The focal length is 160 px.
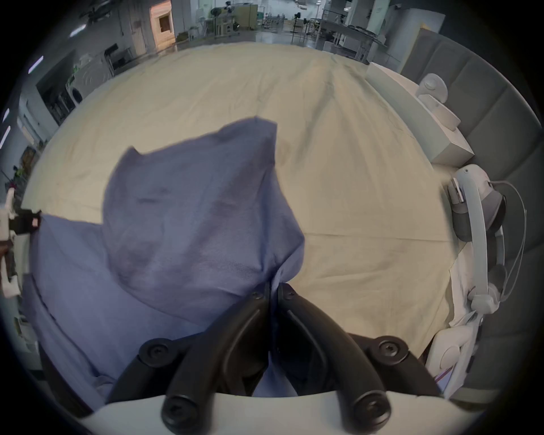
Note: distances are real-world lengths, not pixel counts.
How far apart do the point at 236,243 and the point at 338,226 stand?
0.078 metres

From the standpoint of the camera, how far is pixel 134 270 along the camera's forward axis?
0.313ft

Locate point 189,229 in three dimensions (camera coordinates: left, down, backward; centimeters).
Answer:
(6.1, 0.9, -10.8)

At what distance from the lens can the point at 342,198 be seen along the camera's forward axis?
0.128m

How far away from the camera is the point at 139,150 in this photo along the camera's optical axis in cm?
13.2

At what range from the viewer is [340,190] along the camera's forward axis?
130mm

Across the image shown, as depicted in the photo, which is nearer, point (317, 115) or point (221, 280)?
point (221, 280)

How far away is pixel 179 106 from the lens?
0.160 meters

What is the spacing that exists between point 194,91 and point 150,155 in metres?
0.131

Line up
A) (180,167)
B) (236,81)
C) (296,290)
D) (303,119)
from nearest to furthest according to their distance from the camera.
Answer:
(296,290) → (180,167) → (303,119) → (236,81)

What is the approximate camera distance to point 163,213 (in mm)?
112

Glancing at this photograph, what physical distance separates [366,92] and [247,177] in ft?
1.028

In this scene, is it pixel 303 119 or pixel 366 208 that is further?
pixel 303 119

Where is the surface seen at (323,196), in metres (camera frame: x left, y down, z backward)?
(-0.042, -0.017, -0.127)

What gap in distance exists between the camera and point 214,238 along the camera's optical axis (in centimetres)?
11.2

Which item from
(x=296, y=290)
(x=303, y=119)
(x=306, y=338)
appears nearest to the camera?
(x=306, y=338)

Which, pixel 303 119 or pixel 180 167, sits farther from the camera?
pixel 303 119

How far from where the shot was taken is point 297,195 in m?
0.125

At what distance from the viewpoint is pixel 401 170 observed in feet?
0.490

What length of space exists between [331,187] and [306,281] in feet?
0.260

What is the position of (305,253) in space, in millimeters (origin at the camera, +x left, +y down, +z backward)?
(-24, 25, -110)

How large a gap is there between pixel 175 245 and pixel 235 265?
4.8 centimetres

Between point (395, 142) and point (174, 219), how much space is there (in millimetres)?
281
